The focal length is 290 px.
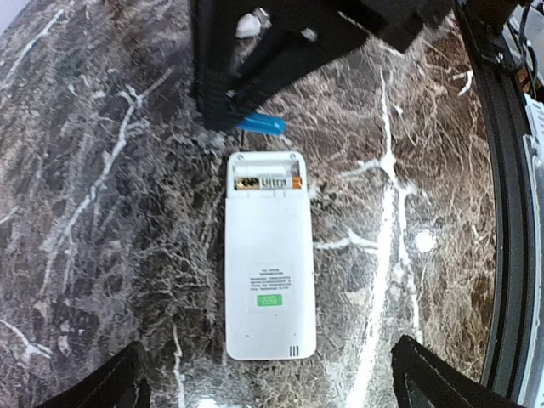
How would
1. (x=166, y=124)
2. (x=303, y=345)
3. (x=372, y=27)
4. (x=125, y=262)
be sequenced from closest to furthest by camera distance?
(x=372, y=27) → (x=303, y=345) → (x=125, y=262) → (x=166, y=124)

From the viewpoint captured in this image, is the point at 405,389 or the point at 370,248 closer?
the point at 405,389

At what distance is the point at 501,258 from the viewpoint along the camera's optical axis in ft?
0.620

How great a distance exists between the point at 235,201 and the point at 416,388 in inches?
5.72

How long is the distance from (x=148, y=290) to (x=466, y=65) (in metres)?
0.385

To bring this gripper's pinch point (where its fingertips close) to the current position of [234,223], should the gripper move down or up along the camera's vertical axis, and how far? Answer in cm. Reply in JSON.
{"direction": "up", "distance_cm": 4.2}

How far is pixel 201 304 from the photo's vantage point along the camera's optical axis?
183 millimetres

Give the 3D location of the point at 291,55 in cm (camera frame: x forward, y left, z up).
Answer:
(10.6, -1.1, 6.0)

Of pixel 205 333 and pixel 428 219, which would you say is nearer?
pixel 205 333

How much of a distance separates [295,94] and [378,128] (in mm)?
75

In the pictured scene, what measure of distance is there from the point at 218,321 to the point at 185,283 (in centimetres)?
3.4

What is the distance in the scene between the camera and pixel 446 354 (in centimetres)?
16.9

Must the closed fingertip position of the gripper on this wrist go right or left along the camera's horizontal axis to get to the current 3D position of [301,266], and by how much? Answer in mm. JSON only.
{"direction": "right", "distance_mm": 20}

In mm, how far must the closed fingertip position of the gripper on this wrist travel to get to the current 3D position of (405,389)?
49

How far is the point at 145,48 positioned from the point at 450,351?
0.386 metres

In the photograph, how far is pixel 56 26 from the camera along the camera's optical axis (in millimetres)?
278

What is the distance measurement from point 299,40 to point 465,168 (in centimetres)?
19.8

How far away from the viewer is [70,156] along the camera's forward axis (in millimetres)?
216

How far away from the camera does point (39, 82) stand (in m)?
0.246

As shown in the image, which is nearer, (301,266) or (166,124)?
(301,266)

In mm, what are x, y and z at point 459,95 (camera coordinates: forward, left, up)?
(236, -197, 111)

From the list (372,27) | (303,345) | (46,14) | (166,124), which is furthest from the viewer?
(46,14)

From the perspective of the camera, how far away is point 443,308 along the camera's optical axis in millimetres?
180

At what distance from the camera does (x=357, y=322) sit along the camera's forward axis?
17.9 cm

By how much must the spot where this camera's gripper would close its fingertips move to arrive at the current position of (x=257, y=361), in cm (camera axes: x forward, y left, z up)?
(8.0, 0.7, -4.8)

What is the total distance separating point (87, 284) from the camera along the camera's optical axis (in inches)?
7.29

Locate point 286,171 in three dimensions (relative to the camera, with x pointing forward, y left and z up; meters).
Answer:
(0.195, -0.014, 0.023)
